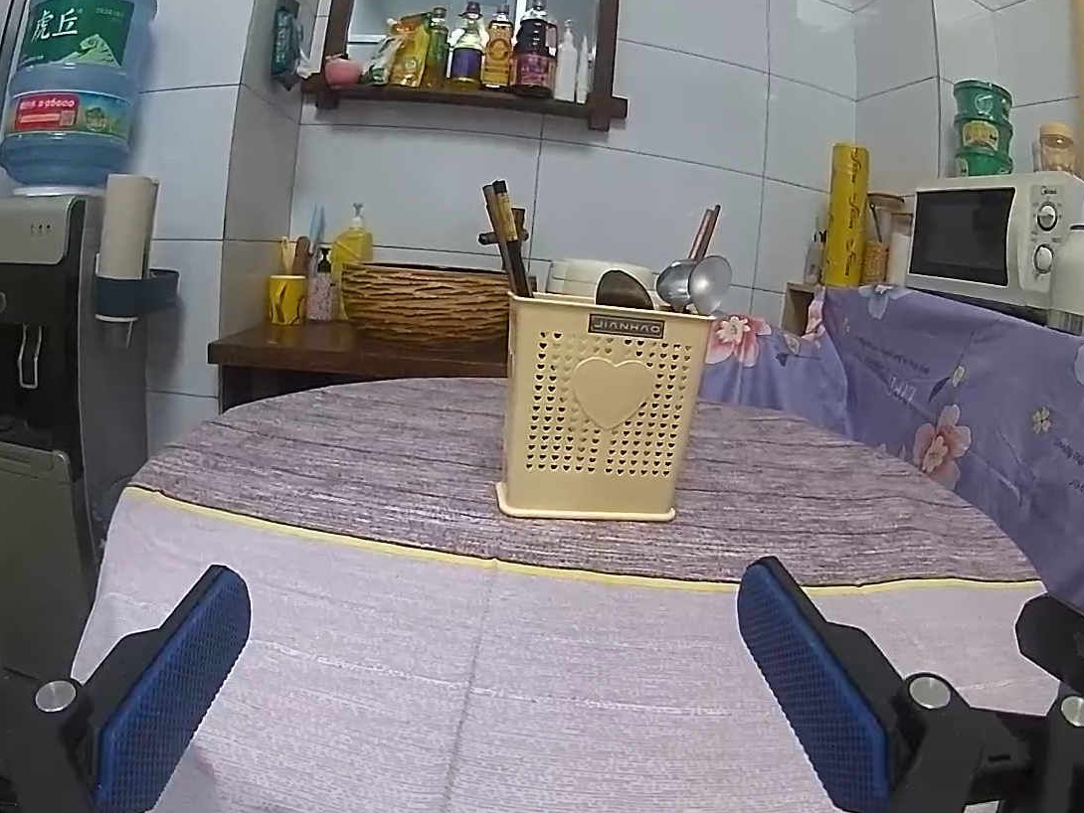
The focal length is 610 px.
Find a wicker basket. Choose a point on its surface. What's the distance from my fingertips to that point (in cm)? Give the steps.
Where the fingertips would meet: pixel (493, 552), depth ≈ 13.1 cm
Wicker basket: pixel (395, 302), depth ≈ 103.6 cm
Forward = object depth − fingertip depth = 103.6 − 13.1 = 90.5 cm
Right of the fingertips ≈ -17.0 cm
Down from the fingertips ≈ -19.1 cm
Straight-line distance = √(forward² + right² + down²) = √(90.5² + (-17.0)² + (-19.1)²) = 94.0 cm
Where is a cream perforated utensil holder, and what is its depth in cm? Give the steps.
Location: (600, 405)
Edge pixels: (506, 404), (692, 417)
Apparent size = √((692 − 506)² + (417 − 404)²) = 186 px
Actual size ≈ 13.4 cm
Distance from the camera = focal length × actual size ÷ apparent size = 610 × 13.4 ÷ 186 = 43.9 cm
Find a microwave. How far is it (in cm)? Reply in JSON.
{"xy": [987, 235], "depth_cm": 82.7}
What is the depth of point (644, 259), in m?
1.450
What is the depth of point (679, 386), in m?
0.414
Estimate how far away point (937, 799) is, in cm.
4.3
